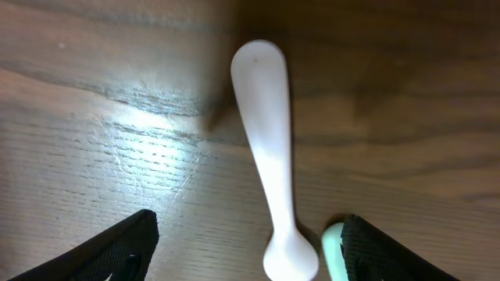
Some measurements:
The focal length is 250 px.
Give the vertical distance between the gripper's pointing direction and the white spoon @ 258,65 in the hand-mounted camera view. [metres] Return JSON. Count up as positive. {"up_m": 0.055}
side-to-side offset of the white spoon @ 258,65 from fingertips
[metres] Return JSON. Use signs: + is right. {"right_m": 0.004}
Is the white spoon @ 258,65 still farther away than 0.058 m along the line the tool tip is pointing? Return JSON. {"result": false}
